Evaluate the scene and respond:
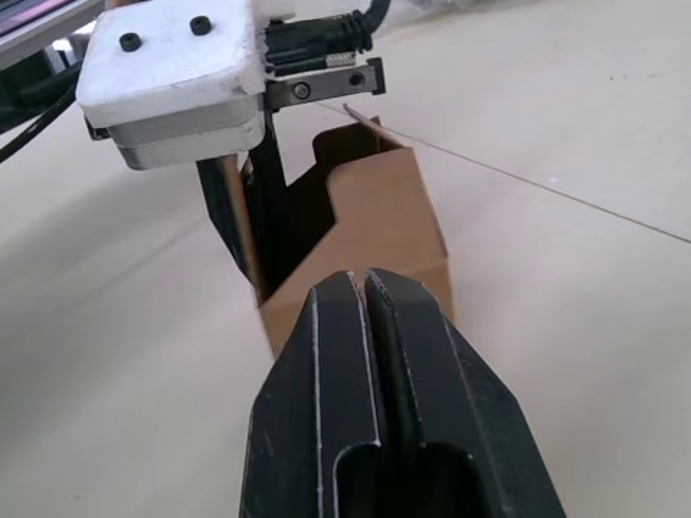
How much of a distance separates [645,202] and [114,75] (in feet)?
0.91

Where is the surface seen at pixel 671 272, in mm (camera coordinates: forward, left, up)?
(265, -149, -6)

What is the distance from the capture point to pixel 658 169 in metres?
0.33

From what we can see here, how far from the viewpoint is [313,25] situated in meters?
0.18

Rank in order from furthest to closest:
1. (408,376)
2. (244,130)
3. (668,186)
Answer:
(668,186)
(244,130)
(408,376)

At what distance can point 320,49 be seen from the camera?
183 mm

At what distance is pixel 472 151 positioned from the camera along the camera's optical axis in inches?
15.43

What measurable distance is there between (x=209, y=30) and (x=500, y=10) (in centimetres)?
47.7

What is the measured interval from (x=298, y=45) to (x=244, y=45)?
44 millimetres

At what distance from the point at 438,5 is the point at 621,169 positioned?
0.32 m

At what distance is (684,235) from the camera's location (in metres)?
0.28

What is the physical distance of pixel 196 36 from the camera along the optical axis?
5.74 inches

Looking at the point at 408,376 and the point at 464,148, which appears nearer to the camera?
the point at 408,376

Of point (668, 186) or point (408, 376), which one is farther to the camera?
point (668, 186)

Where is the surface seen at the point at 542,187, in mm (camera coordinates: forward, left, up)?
(337, -114, 42)

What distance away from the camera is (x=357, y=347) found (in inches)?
2.74

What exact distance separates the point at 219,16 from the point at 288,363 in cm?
11.6

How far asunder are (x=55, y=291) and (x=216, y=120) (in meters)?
0.29

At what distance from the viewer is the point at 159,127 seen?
0.14 m

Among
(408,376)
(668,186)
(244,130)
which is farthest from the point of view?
(668,186)

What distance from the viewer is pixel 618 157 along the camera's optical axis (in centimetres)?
34.7

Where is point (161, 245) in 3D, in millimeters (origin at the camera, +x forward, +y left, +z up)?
(381, 128, 10)
